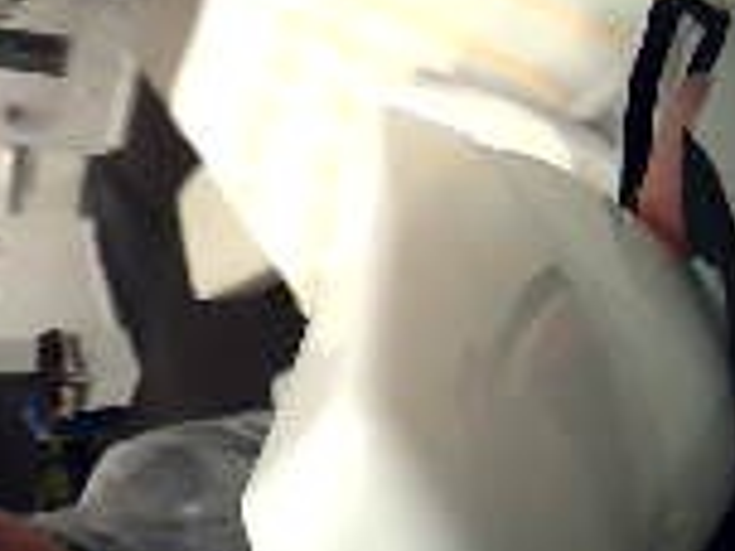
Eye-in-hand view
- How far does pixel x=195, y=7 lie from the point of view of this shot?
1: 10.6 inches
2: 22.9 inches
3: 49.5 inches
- 2
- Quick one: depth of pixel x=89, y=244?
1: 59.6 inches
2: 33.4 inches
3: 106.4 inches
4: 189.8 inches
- 3
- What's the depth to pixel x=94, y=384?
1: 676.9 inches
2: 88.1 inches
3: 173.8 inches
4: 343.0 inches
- 2
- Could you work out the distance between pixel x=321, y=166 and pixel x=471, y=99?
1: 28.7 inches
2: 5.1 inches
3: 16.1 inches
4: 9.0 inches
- 4
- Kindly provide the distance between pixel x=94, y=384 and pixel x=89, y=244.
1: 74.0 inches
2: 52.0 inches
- 2
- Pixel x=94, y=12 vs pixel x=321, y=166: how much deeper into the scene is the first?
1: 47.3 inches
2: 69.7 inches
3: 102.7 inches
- 1
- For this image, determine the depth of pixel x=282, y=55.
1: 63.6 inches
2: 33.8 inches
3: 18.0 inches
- 3
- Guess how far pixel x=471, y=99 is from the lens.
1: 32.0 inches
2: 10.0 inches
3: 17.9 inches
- 2
